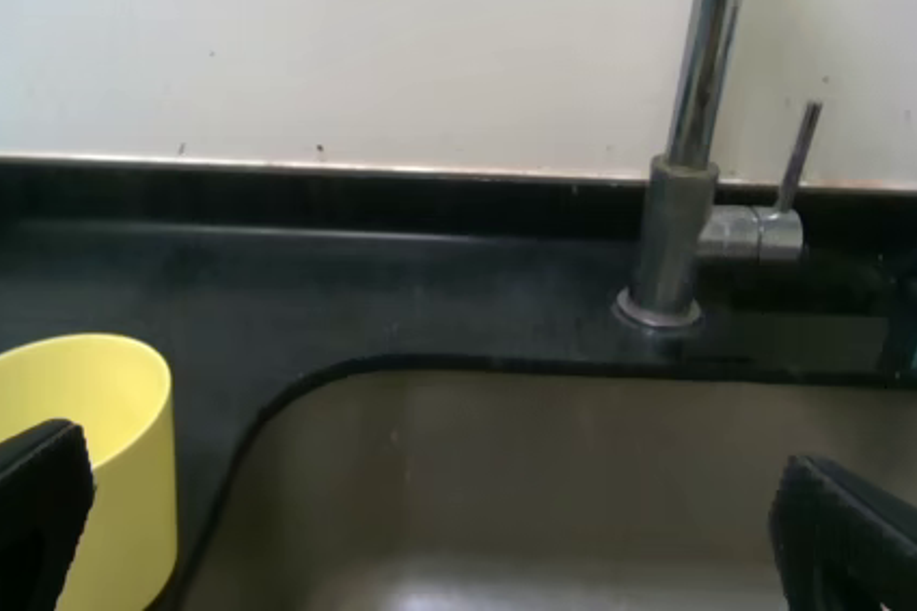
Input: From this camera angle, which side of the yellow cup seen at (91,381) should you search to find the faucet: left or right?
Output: right
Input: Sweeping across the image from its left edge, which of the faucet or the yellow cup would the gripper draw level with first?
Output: the yellow cup
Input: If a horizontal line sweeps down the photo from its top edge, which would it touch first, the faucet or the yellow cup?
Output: the faucet
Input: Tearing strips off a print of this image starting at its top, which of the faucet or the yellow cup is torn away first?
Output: the faucet
